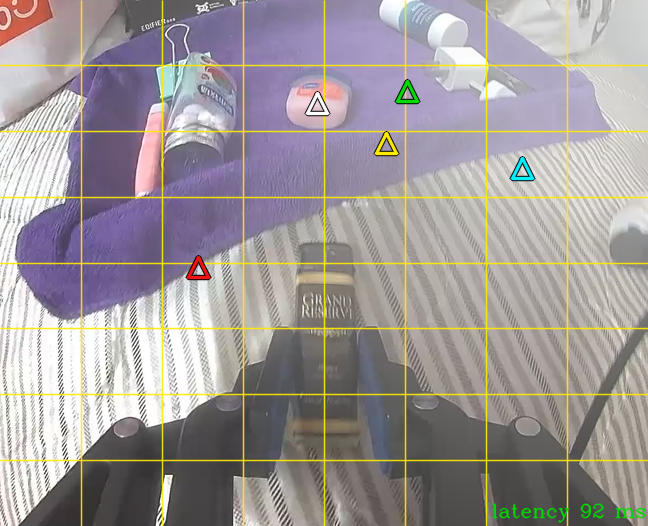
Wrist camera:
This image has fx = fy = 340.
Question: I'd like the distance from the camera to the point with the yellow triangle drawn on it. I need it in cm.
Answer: 13.8

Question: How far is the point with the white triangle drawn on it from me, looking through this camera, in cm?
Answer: 16.6

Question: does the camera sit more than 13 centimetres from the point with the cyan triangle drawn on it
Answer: yes

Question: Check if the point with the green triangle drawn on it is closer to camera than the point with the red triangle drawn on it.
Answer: no

